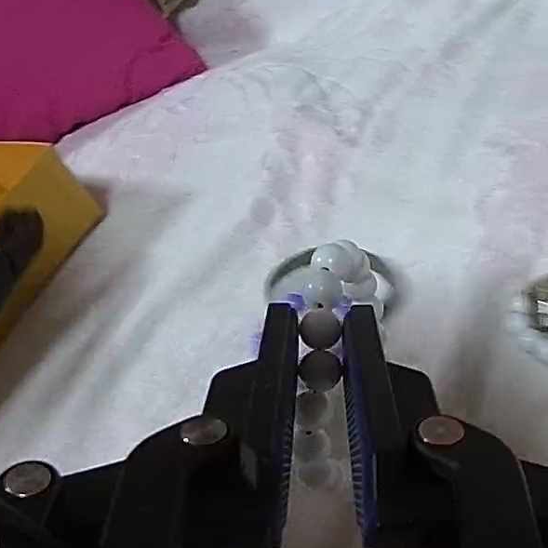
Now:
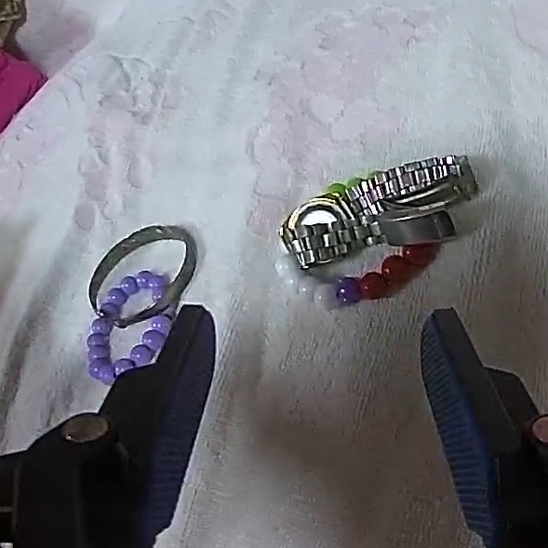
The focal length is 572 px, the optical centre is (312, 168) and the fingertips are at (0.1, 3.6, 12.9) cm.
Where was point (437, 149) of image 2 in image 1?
out of view
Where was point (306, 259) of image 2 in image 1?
out of view
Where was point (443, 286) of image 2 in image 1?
out of view
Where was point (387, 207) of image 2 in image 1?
out of view
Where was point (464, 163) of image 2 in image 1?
out of view
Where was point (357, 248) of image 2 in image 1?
out of view
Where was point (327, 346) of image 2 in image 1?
out of view
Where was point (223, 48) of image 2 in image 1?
[448, 104]
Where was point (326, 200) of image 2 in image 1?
out of view
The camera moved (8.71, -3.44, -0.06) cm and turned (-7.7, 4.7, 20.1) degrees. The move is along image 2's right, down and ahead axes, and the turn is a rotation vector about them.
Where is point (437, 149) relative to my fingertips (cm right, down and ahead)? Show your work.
Match in image 1: out of view, so can't triangulate
Estimated depth ≈ 21.7 cm
Right of the camera = (x − centre x) × depth ÷ focal length = (437 − 312) × 21.7 ÷ 572 = 4.7 cm
Down from the camera = (y − centre y) × depth ÷ focal length = (149 − 168) × 21.7 ÷ 572 = -0.7 cm
Offset = (right, down, depth) − fingertips = (4.7, -0.7, 21.7) − (0.1, 3.6, 12.9) = (4.6, -4.3, 8.8) cm
Is that point where the fingertips would close? no
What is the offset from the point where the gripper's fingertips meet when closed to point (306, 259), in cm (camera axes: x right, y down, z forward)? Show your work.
Match in image 1: out of view, so can't triangulate
Estimated depth ≈ 21.4 cm
Right of the camera = (x − centre x) × depth ÷ focal length = (306 − 312) × 21.4 ÷ 572 = -0.2 cm
Down from the camera = (y − centre y) × depth ÷ focal length = (259 − 168) × 21.4 ÷ 572 = 3.4 cm
Offset = (right, down, depth) − fingertips = (-0.2, 3.4, 21.4) − (0.1, 3.6, 12.9) = (-0.3, -0.2, 8.5) cm
Is that point where the fingertips would close? no
